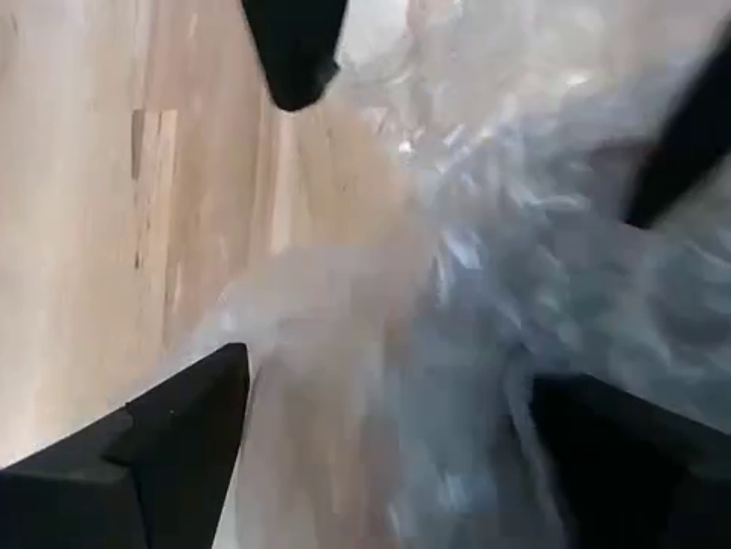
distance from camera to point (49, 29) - 0.187 m
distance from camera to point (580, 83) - 0.184 m
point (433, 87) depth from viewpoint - 0.186 m
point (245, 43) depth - 0.189 m
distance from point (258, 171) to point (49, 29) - 0.105 m
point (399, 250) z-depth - 0.169 m
